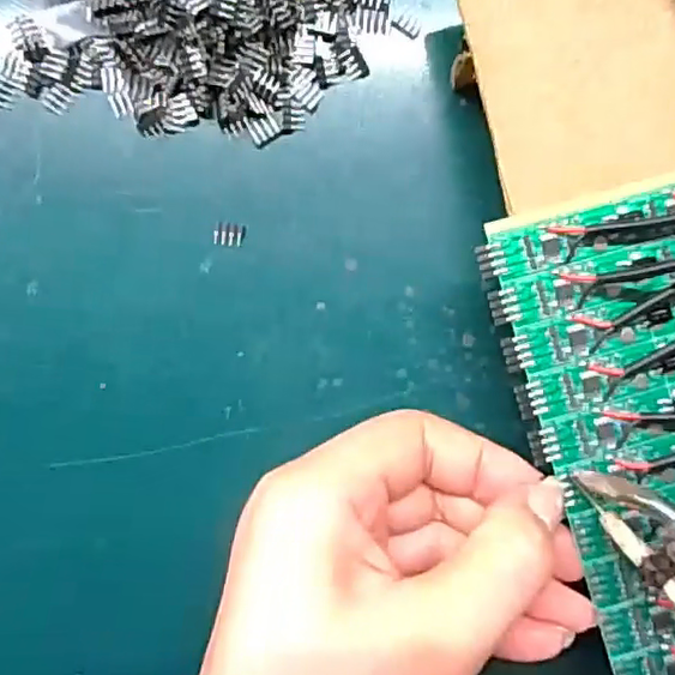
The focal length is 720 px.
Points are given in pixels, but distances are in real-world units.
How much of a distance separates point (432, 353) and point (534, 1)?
0.112m

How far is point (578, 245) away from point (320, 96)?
99mm

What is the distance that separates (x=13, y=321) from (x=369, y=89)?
13.9 cm

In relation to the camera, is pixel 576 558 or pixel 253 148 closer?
pixel 576 558

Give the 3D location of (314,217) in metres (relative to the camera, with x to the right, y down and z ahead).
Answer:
(-0.007, -0.040, 0.234)

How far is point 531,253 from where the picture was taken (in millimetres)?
198

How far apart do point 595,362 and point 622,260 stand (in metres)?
0.030

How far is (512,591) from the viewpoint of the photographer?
168 millimetres

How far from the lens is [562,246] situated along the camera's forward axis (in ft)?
0.649

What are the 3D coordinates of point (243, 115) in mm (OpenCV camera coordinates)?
(-30, -73, 232)

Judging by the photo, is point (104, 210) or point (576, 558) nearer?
point (576, 558)

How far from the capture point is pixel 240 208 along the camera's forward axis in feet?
0.770

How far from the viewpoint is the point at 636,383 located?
0.652 feet

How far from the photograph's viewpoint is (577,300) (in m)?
0.198

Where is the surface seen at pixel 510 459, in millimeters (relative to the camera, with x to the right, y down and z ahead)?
(49, 34, 202)

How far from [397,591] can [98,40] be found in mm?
189

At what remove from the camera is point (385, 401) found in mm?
236

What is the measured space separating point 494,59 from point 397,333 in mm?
90

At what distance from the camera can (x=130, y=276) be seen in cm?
23.7

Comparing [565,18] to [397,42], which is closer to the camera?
[565,18]

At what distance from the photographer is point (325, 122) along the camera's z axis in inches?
9.24
